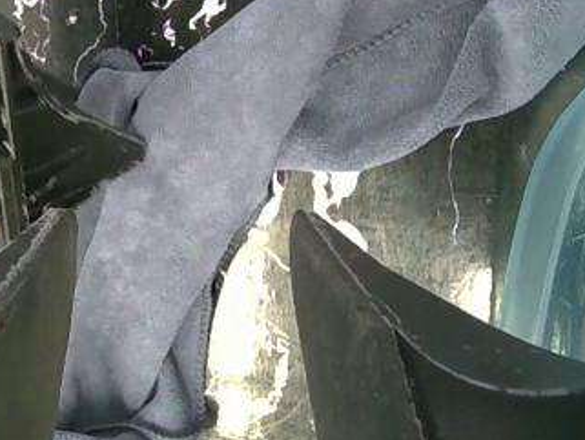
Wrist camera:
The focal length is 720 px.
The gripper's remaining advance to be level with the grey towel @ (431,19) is 16 cm.
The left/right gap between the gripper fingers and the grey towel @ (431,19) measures 11 cm to the right.
